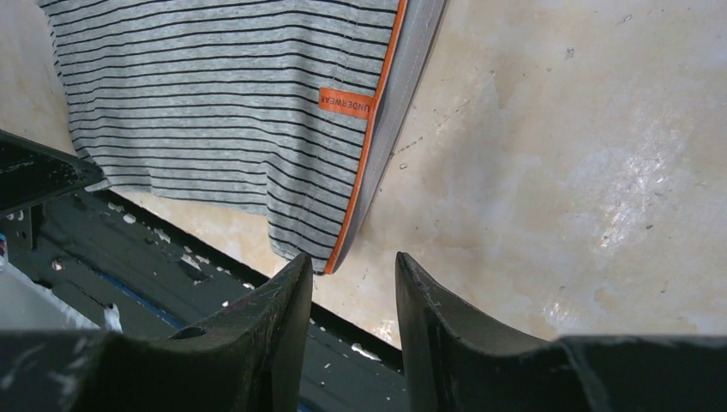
By my estimate, point (622, 44) is 5.1 inches from the camera.
From where the picture was taken, point (623, 210) is about 5.5 inches away.
Between point (109, 166) and point (300, 31), the one that lies farther from the camera is point (109, 166).
The camera depth at point (681, 79) is 4.9 inches.
The depth of point (190, 129) is 8.6 inches.
